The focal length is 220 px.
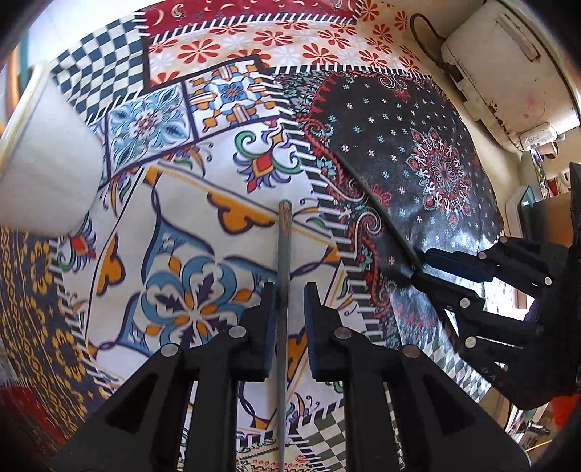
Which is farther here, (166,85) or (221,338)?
(166,85)

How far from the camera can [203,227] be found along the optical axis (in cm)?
12.3

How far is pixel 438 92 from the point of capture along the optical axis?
207mm

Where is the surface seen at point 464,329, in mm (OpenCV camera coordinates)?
(104, 57, 94)

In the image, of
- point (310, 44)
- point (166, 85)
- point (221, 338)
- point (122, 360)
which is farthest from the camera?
point (310, 44)

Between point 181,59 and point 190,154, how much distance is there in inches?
4.26

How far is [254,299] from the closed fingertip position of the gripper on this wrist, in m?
0.022

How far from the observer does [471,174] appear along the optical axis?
7.65 inches

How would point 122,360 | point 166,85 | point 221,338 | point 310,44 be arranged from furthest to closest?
1. point 310,44
2. point 166,85
3. point 122,360
4. point 221,338

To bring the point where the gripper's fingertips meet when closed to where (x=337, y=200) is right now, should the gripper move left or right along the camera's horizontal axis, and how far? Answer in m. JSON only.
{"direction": "right", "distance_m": 0.031}

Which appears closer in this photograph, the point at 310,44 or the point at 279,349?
the point at 279,349

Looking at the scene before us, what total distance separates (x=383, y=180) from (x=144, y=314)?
189mm

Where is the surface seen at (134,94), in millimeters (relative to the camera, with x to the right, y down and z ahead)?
(-127, -113, 120)

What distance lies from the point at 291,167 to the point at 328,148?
1.31 inches

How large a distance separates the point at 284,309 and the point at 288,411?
0.254 feet

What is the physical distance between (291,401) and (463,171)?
276 mm

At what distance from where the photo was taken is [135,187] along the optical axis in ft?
0.379

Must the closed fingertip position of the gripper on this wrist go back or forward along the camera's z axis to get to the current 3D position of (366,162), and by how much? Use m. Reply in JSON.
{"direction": "forward", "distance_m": 0.025}

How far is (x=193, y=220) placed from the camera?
0.122m

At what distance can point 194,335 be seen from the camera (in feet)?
0.371

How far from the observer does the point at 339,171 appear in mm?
149

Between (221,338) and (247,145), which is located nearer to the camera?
(221,338)

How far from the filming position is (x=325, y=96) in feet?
0.517

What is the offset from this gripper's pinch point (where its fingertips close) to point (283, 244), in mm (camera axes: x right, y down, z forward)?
(-4, -29, 2)

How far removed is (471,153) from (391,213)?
184mm

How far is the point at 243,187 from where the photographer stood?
13.2cm

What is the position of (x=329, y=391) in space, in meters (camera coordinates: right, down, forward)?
(0.027, 0.110, 0.126)
